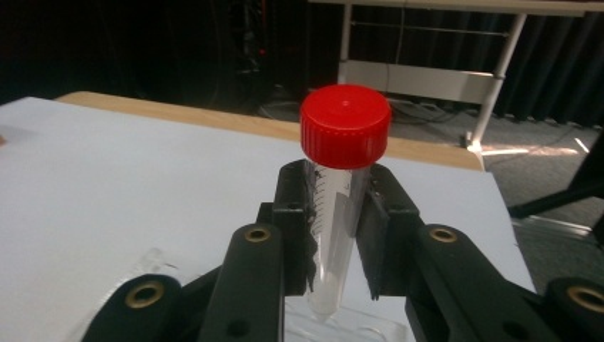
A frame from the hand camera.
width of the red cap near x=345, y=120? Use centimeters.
1.7 cm
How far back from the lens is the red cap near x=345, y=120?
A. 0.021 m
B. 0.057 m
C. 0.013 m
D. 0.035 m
B
